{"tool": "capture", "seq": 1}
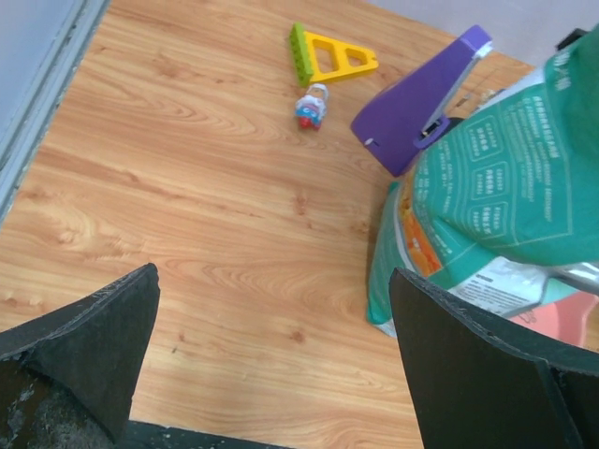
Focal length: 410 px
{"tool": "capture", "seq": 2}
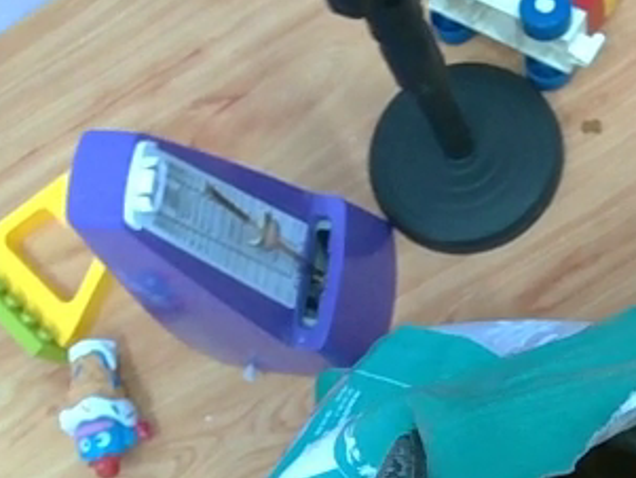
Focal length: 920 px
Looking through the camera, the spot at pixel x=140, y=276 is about 40 centimeters away.
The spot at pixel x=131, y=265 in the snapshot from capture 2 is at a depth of 39 centimeters.
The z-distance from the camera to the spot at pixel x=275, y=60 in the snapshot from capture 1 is 61 centimeters.
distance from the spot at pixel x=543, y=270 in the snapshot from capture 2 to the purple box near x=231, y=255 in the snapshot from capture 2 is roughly 18 centimeters
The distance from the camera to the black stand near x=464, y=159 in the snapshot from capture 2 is 50 centimeters.
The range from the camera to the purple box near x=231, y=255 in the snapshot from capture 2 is 41 centimeters.
